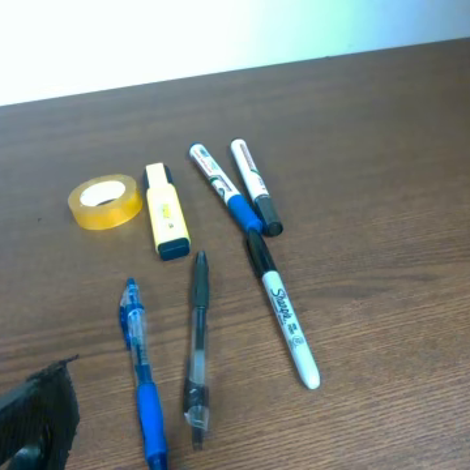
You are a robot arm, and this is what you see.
1. What does the yellow tape roll @ (103, 201) measure across?
A: 9.9 centimetres
B: 5.3 centimetres
B: 5.3 centimetres
2. Work out which of the blue pen @ (133, 315) and the yellow tape roll @ (103, 201) is closer to the camera.
A: the blue pen
B: the yellow tape roll
A: the blue pen
3. How far from the camera would you say the yellow highlighter @ (171, 235) is?
A: 32.2 centimetres
B: 19.0 centimetres
A: 32.2 centimetres
